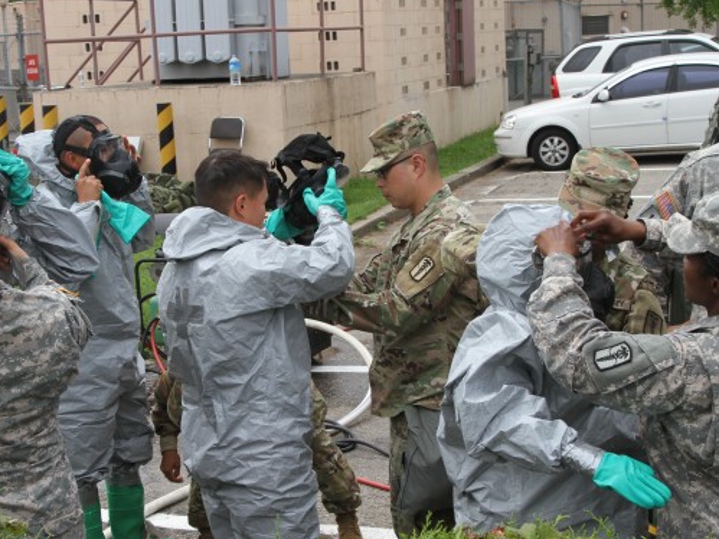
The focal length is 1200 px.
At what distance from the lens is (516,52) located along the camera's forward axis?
30.2 m

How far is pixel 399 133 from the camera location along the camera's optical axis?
15.0ft

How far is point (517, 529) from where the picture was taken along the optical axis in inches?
113

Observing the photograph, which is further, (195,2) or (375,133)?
(195,2)

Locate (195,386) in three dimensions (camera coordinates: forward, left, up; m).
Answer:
(4.28, 0.59, -0.42)

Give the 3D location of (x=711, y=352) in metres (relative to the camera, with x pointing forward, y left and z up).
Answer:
(3.05, -0.89, -0.21)

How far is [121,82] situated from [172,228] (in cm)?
1426

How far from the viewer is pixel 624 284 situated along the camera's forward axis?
377cm

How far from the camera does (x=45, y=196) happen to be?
4.62 metres

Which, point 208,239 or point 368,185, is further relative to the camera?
point 368,185

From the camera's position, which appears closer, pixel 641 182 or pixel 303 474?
pixel 303 474

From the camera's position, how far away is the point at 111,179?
198 inches

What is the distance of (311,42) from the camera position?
1743cm

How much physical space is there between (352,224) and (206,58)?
300 centimetres

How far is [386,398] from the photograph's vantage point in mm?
4484

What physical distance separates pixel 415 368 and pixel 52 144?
1.92 meters

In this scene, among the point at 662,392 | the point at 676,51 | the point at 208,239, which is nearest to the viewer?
the point at 662,392

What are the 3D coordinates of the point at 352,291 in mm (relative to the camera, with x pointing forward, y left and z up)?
(4461, 27, -83)

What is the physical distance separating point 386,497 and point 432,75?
14.5 metres

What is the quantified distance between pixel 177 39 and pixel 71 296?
11.4 metres

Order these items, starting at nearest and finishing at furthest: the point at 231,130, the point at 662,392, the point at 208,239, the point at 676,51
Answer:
the point at 662,392 → the point at 208,239 → the point at 231,130 → the point at 676,51

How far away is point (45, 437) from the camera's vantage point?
3768 millimetres

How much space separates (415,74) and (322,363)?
10.8m
